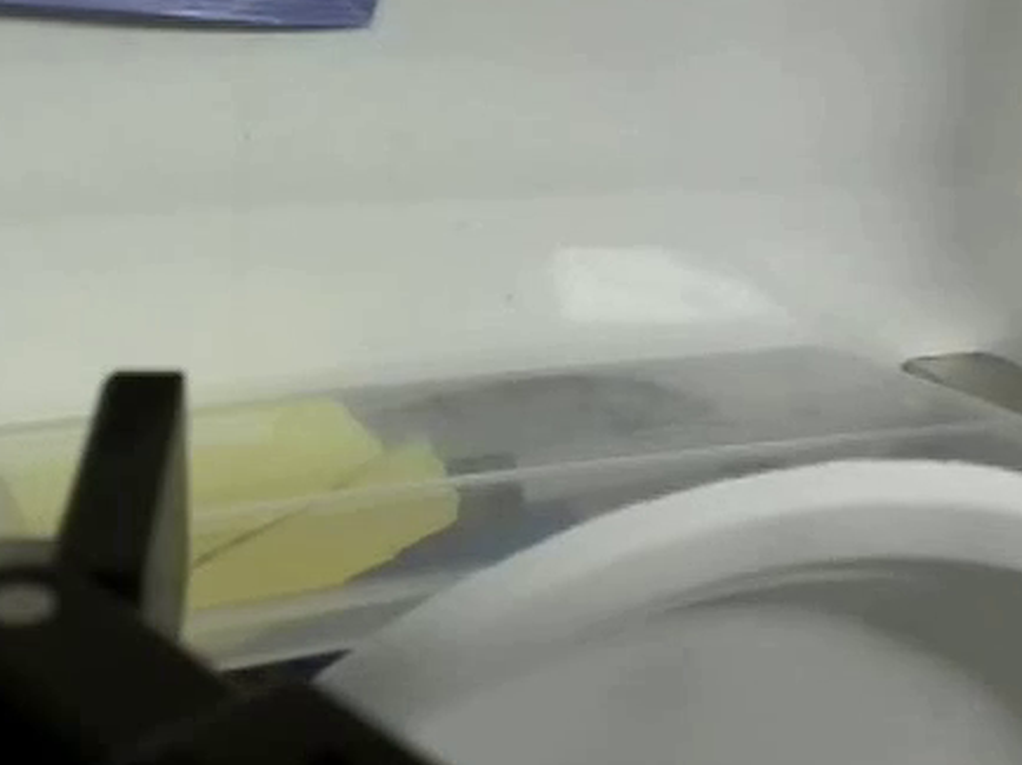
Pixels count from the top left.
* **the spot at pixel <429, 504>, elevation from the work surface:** 1.4 inches.
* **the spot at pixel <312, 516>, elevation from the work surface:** 1.3 inches.
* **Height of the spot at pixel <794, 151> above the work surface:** 0.0 inches.
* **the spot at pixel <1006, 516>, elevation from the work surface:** 4.9 inches.
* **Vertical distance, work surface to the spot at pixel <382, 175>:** 0.0 inches.
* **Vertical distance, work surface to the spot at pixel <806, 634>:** 4.1 inches.
